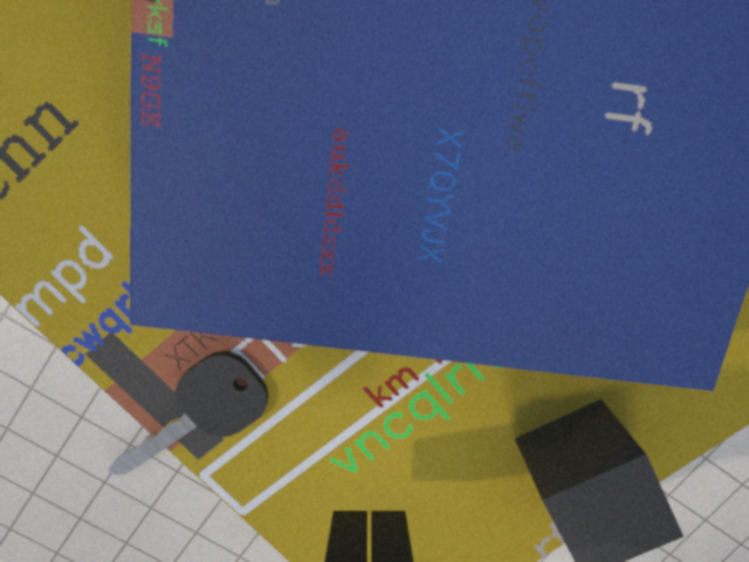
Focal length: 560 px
Input: For alignment with the spot at pixel <32, 482>, would you move the gripper left or right?
(a) right (b) left
Output: (b) left
Input: Shift the hand to face the box seen at <447, 178>: how much over and up or down?
(a) right 2 cm, up 9 cm (b) right 2 cm, down 9 cm
Output: (a) right 2 cm, up 9 cm
Input: from the fingertips, is the cube seen at <598, 486> under 10 cm away
(a) Yes (b) No
Output: (a) Yes
Input: Compared with the jaws, is the key on the left or the right?
(a) right (b) left
Output: (b) left
